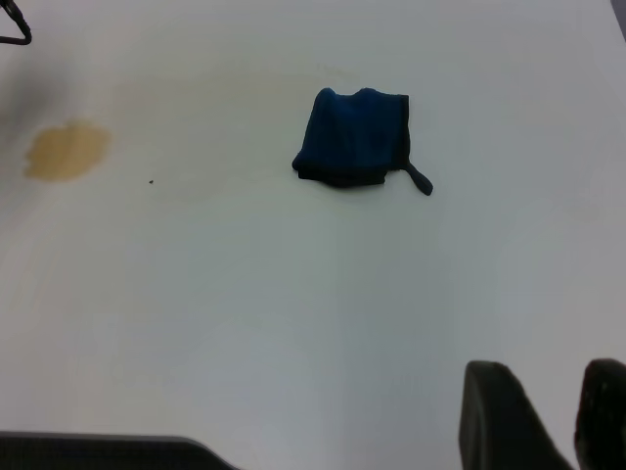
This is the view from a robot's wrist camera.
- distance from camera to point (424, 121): 24.8 inches
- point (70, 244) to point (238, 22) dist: 13.4 inches
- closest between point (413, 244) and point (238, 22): point (413, 244)
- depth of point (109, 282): 20.8 inches
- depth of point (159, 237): 21.8 inches
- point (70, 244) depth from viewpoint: 21.6 inches
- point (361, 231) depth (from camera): 21.9 inches
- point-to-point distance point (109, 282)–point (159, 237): 2.4 inches
